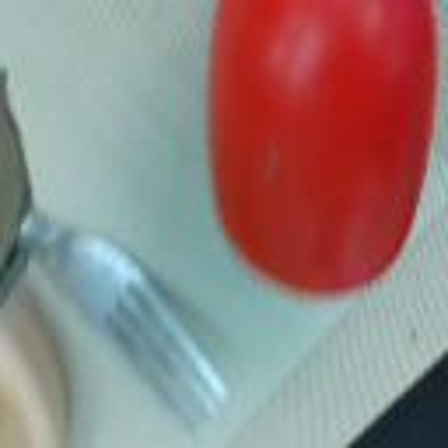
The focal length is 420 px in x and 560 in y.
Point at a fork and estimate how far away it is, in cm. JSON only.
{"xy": [117, 292], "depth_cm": 13.8}
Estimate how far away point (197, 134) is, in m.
0.119
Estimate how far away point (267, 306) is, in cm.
14.2
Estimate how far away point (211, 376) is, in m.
0.153
